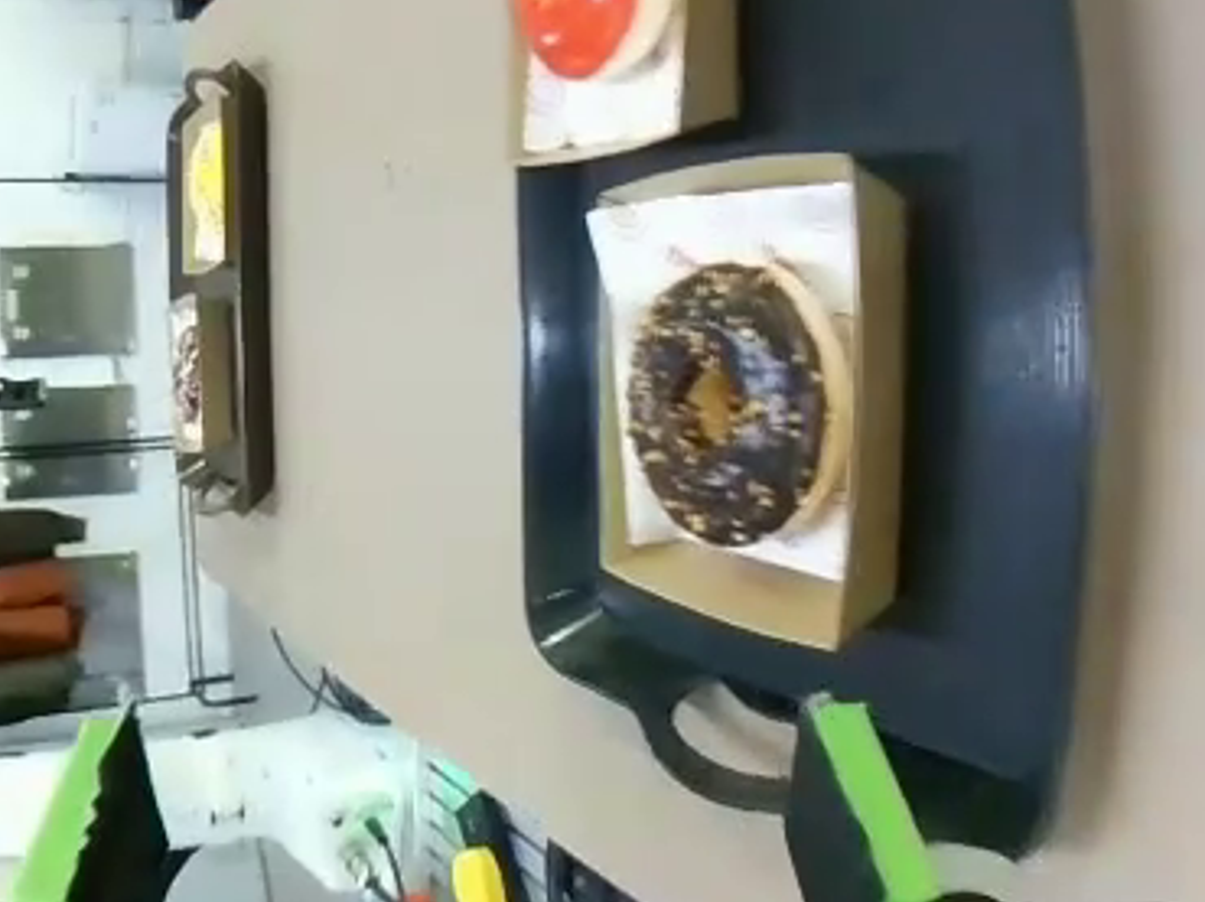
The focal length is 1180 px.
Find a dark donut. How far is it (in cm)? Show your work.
Location: (727, 395)
Opposite edges: (726, 265), (726, 545)
Span in pixels = 545 - 265 = 280 px
Real span ≈ 9.3 cm
Distance = focal length · real span / span in pixels = 1180 · 9.3 / 280 = 39.2 cm
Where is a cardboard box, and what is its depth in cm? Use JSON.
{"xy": [773, 600], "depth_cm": 37.1}
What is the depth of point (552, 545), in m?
0.520
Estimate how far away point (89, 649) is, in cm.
447.0
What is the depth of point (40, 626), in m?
4.071
